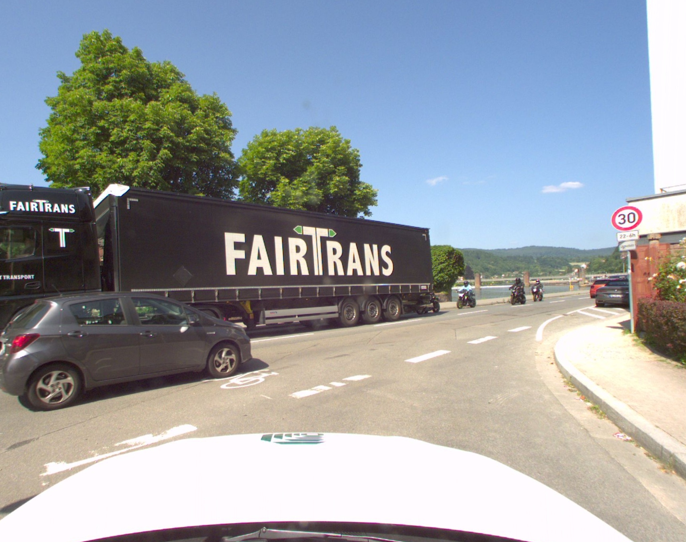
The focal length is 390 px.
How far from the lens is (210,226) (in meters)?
10.3

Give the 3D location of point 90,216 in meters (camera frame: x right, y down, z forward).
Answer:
(-5.89, -1.27, 8.25)

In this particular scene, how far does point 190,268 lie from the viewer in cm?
970

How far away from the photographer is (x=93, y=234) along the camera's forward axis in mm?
8187

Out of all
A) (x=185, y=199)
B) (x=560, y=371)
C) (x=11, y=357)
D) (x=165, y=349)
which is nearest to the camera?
(x=11, y=357)

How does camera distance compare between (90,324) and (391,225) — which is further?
(391,225)

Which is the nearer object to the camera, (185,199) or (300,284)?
(185,199)

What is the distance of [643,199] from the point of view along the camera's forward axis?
35.5ft

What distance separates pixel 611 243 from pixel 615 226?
39 cm

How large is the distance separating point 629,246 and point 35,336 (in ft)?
40.1

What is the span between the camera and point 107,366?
4.97 m

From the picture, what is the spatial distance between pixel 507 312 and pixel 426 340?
1001 centimetres

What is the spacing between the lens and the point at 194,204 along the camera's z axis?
9981 mm

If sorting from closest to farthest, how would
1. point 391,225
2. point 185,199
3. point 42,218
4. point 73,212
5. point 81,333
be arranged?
point 81,333 < point 42,218 < point 73,212 < point 185,199 < point 391,225

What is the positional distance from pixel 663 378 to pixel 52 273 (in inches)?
415

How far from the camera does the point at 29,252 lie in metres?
7.36

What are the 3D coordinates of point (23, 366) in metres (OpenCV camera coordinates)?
(-3.93, 1.15, 4.16)

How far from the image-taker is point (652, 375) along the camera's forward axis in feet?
18.9

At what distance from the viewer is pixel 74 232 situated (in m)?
7.86

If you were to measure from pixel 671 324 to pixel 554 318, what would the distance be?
9619 millimetres

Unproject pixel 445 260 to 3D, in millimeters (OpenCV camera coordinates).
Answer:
(7152, -697, 29569)

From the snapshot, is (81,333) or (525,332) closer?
(81,333)

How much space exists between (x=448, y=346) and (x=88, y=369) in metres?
7.45
